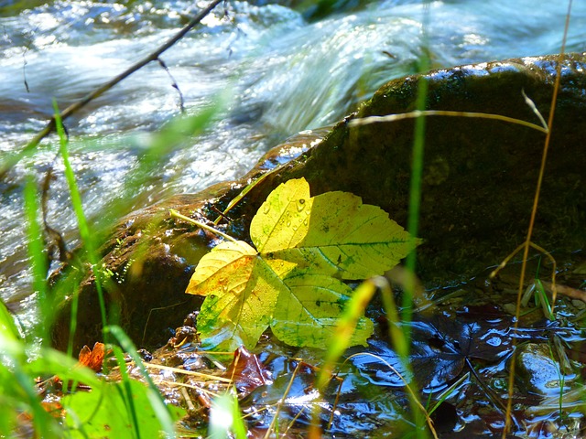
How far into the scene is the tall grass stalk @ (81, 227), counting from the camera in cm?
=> 51.1 cm
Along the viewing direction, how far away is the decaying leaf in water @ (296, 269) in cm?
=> 61.0 cm
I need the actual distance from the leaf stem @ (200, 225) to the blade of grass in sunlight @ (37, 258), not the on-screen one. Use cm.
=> 16.4 cm
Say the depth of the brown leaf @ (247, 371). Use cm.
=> 60.6 cm
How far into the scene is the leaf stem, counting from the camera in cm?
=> 64.3 cm
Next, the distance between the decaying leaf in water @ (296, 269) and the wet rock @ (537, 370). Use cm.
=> 16.4 cm
